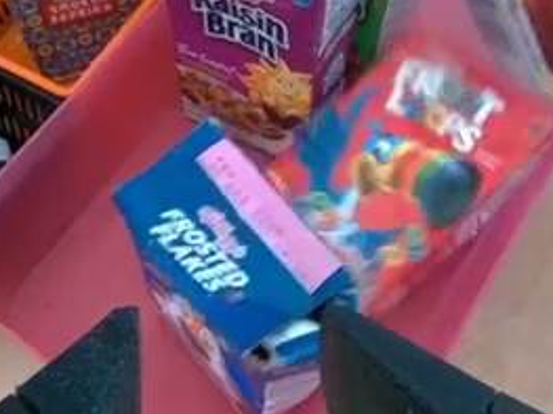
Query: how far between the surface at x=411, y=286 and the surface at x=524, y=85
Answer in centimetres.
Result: 8.8cm
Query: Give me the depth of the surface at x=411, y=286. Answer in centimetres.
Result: 28.8cm
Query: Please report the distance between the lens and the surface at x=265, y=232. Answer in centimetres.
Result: 20.4cm
